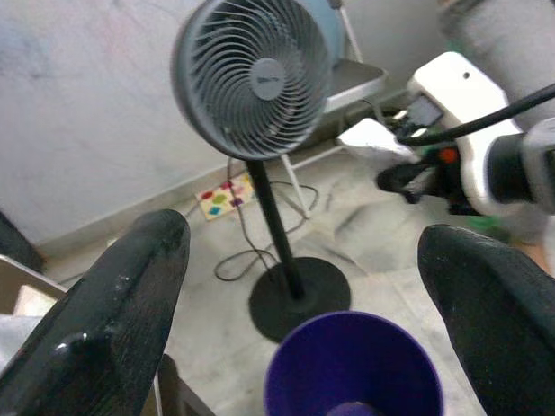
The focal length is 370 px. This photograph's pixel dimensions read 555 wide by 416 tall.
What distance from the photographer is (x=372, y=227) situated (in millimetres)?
1161

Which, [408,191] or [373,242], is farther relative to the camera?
[373,242]

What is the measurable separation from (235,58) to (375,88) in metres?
0.715

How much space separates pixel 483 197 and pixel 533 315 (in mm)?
200

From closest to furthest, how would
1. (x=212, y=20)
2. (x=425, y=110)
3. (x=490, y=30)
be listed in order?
1. (x=425, y=110)
2. (x=212, y=20)
3. (x=490, y=30)

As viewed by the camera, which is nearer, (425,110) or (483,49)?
(425,110)

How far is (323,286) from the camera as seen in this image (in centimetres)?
100.3

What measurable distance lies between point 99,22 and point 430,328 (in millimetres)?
1245

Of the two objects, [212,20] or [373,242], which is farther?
[373,242]

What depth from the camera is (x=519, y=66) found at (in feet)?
2.418

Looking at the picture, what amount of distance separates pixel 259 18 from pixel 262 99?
11.4 cm

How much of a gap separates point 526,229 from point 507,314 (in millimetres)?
1056

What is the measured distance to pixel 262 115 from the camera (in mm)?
584

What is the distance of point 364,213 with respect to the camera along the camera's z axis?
3.983 feet

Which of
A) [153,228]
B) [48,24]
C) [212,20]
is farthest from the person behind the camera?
[48,24]

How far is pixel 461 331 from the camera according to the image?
81 mm

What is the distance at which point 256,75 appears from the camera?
55.2cm

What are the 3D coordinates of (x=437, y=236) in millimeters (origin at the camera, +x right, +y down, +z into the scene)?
(42, 8, 95)

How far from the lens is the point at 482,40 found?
80.6 centimetres

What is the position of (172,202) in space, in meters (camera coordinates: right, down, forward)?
(-0.410, -0.020, 1.427)

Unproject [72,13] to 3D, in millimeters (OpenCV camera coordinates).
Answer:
(-581, -553, 1039)

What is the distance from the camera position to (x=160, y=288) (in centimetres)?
7.9

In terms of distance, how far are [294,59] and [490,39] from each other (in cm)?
49.3
